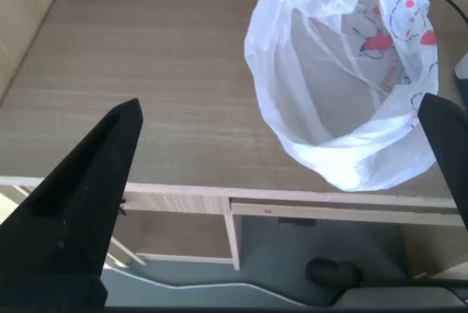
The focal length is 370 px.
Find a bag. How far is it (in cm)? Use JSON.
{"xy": [341, 51], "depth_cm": 54.5}
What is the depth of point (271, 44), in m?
0.50
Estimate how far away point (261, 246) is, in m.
1.08
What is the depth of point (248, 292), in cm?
100.9
